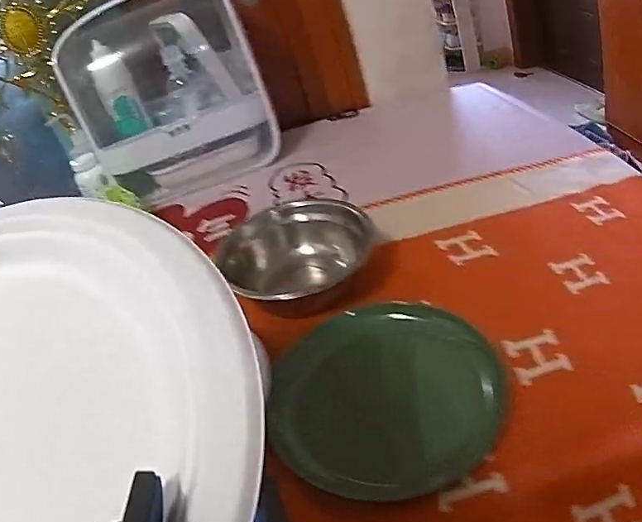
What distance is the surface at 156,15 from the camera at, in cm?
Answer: Depth: 61.1 cm.
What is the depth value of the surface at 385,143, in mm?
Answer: The depth is 715 mm.
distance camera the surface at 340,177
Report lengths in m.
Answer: About 0.656 m.
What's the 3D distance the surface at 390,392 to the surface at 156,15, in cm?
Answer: Roughly 56.6 cm in a straight line.
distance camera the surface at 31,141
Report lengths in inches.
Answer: Approximately 30.1 in.
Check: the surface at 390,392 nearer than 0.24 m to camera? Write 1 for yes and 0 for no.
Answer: 0
